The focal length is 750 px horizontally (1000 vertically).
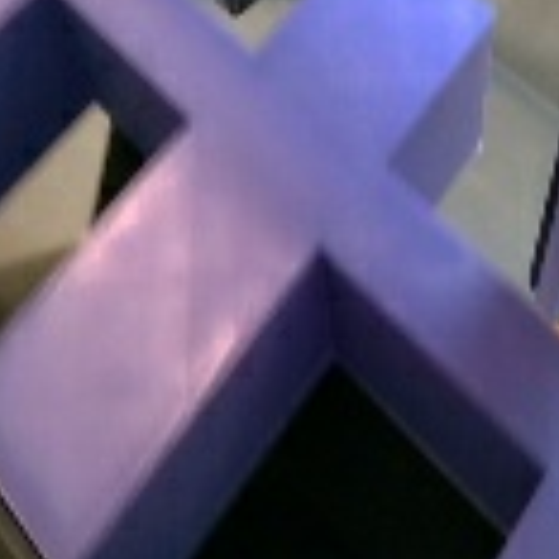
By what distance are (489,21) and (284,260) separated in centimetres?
5.3

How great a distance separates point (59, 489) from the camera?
0.109 m

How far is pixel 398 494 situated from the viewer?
14.9 cm

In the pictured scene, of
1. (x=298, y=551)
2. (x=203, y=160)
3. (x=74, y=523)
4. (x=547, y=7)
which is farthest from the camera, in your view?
(x=547, y=7)

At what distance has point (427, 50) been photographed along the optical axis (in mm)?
132

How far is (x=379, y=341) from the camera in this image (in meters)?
0.120

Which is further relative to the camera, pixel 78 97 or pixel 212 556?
pixel 78 97

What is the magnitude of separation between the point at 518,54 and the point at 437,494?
0.443 m

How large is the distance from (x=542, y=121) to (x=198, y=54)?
41.3 cm

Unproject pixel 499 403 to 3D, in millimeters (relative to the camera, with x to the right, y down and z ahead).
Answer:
(32, 14, 106)

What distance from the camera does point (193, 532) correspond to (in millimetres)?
129

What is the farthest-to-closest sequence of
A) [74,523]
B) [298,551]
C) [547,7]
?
[547,7], [298,551], [74,523]

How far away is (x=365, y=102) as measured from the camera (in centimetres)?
12.9

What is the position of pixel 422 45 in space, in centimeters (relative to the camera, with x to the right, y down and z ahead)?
(2.6, -3.2, 13.3)

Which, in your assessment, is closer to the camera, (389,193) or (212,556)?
(389,193)

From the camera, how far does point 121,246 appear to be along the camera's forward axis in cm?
12.3

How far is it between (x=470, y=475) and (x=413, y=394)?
14mm

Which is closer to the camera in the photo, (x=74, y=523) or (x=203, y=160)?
(x=74, y=523)

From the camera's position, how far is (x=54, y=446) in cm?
11.1

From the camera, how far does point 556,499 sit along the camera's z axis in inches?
3.89

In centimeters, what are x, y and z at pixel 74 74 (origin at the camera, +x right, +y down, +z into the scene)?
(-4.4, -3.3, 16.5)

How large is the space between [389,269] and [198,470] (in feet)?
0.125
